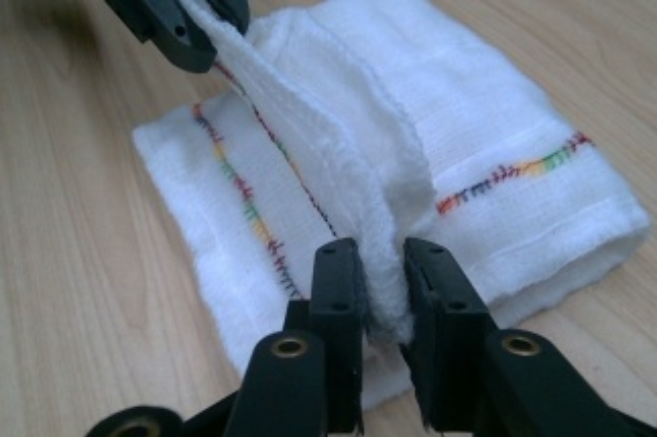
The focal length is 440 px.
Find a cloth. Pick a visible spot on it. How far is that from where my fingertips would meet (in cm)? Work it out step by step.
Where the fingertips would meet: at (378, 269), depth ≈ 11.2 cm
Cloth: at (381, 137), depth ≈ 11.9 cm
Forward = object depth - fingertip depth = 11.9 - 11.2 = 0.7 cm
Right of the fingertips ≈ 0.1 cm
Down from the fingertips ≈ -3.5 cm
Straight-line distance = √(forward² + right² + down²) = √(0.7² + 0.1² + (-3.5)²) = 3.6 cm
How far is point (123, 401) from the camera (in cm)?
13.3
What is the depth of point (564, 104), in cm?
19.0
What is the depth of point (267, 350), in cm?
6.6
